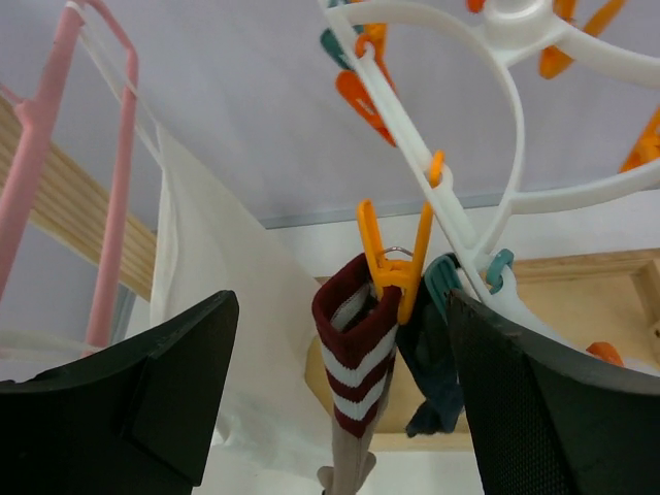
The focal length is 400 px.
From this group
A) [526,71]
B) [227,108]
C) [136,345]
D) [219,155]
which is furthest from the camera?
[219,155]

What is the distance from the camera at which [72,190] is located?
10.17 inches

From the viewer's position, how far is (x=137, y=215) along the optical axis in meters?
0.765

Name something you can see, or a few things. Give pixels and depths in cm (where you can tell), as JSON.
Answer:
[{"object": "dark navy sock", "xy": [433, 362]}, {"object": "hanger", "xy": [395, 109]}, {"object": "taupe sock", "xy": [356, 341], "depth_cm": 14.8}, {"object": "teal peg", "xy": [443, 285]}]

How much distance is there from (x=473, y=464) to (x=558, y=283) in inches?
10.90

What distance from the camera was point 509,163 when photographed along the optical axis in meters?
0.631

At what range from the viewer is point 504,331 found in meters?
0.100

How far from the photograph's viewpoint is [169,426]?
93 mm

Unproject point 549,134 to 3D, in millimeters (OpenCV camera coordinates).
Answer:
(311, -165, 581)

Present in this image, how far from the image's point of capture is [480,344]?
4.33 inches

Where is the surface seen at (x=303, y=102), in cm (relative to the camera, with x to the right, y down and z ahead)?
(-4.2, -19.6, 54.1)

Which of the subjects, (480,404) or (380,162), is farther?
(380,162)

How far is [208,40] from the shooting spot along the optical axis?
468 millimetres

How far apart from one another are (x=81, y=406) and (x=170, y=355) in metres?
0.031

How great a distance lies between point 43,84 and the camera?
21.1 cm

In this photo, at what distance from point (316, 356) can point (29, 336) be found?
1.534 ft

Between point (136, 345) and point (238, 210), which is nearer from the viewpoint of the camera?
point (136, 345)

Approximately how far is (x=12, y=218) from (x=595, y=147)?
27.41 inches
